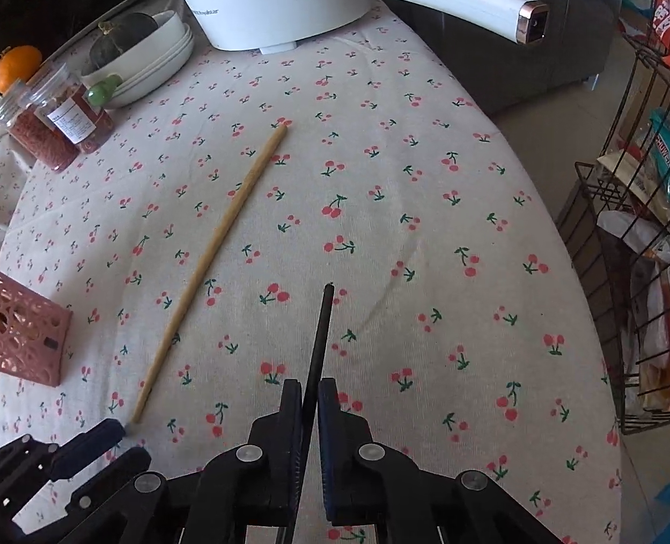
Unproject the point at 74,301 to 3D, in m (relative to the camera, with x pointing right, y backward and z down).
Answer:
(-0.217, -0.213, 0.019)

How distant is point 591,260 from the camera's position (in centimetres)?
29.0

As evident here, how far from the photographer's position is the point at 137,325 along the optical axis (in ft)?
0.63

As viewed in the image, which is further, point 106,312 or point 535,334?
point 106,312

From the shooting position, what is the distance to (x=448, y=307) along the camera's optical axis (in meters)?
0.16

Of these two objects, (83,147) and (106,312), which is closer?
(106,312)

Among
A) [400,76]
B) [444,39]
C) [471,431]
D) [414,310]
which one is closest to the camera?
[471,431]

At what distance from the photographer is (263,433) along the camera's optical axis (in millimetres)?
86

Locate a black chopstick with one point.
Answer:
(322, 324)

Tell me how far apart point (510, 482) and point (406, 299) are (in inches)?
4.27

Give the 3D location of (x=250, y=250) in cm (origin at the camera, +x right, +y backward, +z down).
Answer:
(-5.2, -20.1, -1.4)

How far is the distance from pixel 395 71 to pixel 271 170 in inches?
6.14

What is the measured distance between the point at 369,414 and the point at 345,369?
0.085 ft

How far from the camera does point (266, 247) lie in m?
0.20

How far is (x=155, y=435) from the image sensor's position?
15.6 centimetres

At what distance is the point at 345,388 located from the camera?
0.15 meters

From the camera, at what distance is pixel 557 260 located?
0.530 ft

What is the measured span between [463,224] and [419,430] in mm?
117
